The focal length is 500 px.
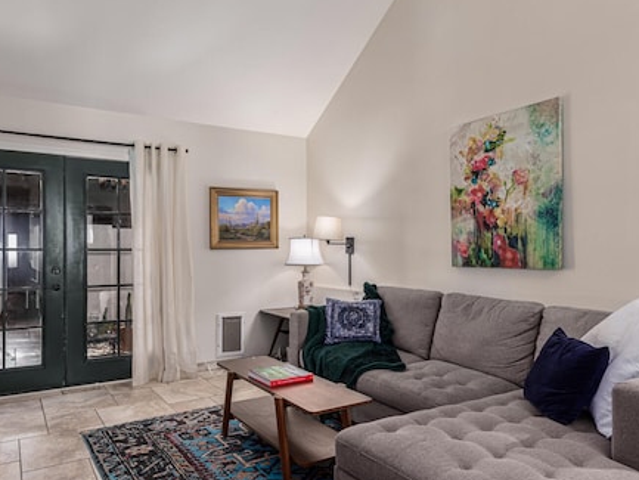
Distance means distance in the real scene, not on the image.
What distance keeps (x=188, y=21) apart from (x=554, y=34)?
2427 mm

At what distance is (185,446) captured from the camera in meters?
2.87

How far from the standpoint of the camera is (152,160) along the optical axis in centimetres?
420

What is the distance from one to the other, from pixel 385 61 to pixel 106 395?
358 centimetres

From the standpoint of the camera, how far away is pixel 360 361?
10.6ft

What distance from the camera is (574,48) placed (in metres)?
3.02

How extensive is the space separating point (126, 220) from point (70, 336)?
107cm

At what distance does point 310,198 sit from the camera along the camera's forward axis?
5.21 metres

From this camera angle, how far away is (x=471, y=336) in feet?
10.5

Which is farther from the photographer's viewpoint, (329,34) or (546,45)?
(329,34)

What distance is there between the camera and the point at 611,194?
2.87 metres

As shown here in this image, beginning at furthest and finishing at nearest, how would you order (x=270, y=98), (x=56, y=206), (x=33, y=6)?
(x=270, y=98) → (x=56, y=206) → (x=33, y=6)

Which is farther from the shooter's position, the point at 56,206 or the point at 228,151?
the point at 228,151

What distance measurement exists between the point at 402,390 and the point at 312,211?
107 inches

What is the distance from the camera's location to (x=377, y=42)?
4.33 meters

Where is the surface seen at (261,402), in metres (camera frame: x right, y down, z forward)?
(-0.38, 1.07, 3.22)

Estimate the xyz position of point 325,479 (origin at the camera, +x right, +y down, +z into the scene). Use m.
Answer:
(0.03, 1.22, 2.54)

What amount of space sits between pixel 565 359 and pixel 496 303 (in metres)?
0.98

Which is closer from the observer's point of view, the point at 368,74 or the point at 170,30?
the point at 170,30

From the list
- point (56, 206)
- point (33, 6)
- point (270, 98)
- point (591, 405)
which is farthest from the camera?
point (270, 98)

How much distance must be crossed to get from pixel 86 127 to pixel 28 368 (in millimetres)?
2027

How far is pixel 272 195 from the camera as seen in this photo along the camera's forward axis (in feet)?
16.4

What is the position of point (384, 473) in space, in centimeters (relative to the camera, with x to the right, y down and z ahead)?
(23, 84, 180)
